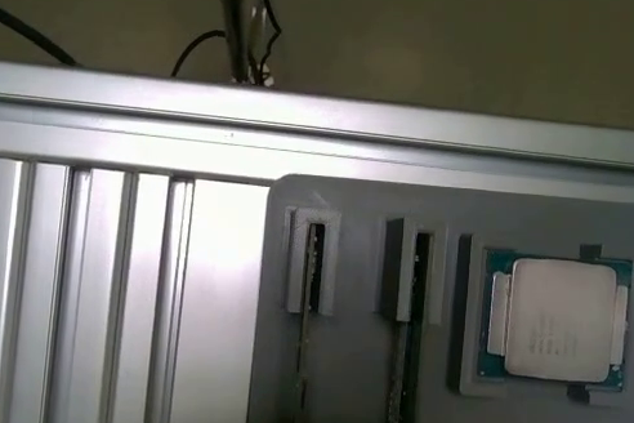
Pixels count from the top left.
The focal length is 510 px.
Grasp planning: width of the processor chip @ (558, 321)?
5.2 cm.
What is the depth value of the processor chip @ (558, 321)?
17.7 cm.
Length of the straight line joining the grey tray @ (362, 263) and the ribbed table @ (41, 328)?
12.6 cm.
So how far away from us is the ribbed table @ (41, 328) in this picture?
19.7 cm.
